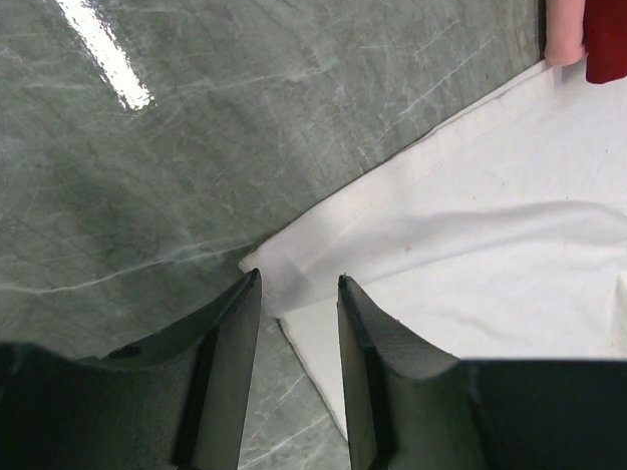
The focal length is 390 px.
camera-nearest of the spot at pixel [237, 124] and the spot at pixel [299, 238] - The spot at pixel [237, 124].
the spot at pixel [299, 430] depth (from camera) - 23 cm.
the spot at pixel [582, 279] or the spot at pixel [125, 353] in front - The spot at pixel [125, 353].
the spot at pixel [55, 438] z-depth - 4 cm.
